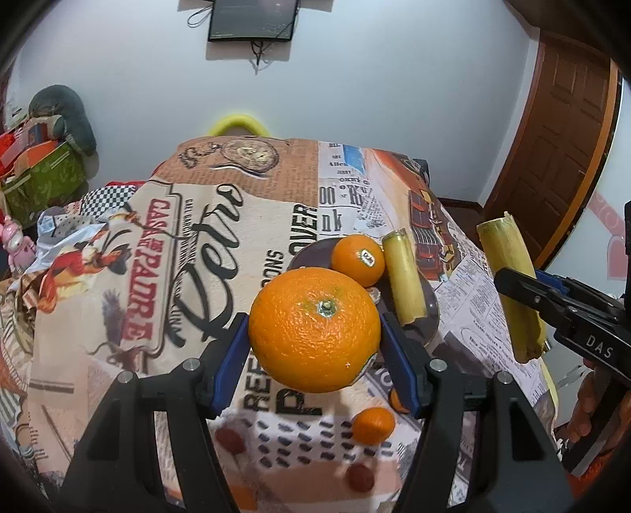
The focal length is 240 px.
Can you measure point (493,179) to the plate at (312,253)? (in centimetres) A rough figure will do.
225cm
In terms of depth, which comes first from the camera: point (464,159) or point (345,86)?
point (345,86)
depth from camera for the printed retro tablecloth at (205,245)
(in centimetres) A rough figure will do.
29cm
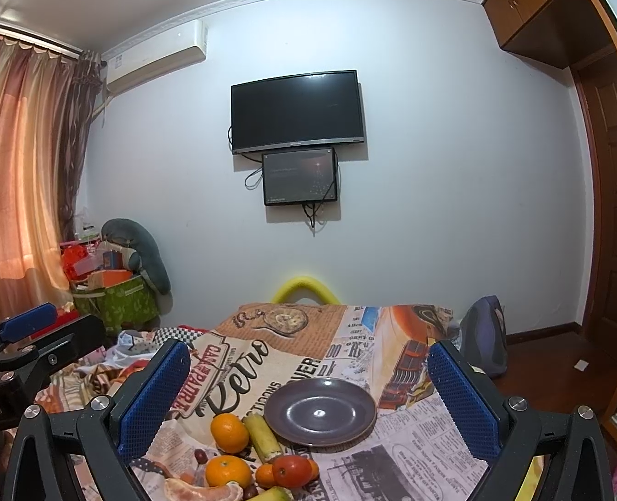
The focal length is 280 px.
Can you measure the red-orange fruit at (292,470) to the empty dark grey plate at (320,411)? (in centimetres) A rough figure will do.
19cm
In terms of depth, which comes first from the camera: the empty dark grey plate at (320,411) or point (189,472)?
point (189,472)
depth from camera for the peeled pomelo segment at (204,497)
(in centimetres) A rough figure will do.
22cm
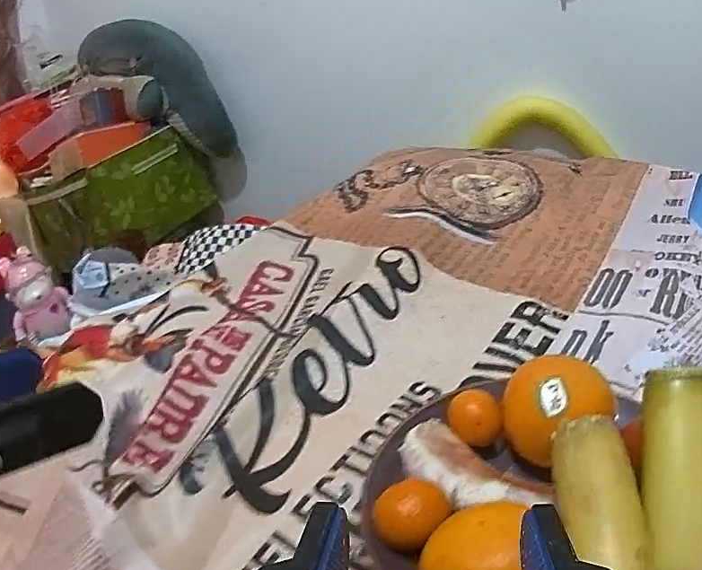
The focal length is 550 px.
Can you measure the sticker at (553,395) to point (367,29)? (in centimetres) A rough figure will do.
128cm
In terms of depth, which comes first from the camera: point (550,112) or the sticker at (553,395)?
the sticker at (553,395)
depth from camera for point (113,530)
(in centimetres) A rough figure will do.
29cm
